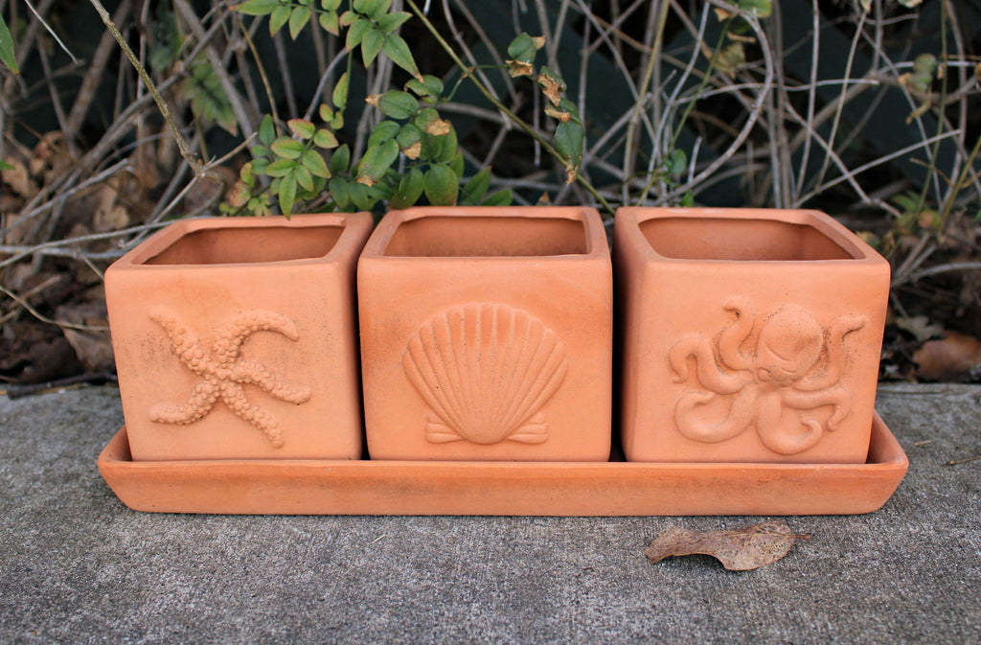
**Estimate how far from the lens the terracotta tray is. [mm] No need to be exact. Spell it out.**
four hundred fifty-one millimetres

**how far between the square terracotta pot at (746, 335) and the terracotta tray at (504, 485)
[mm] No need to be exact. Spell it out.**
one hundred fourteen millimetres

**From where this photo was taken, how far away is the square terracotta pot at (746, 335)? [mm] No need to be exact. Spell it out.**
four hundred thirty-two millimetres

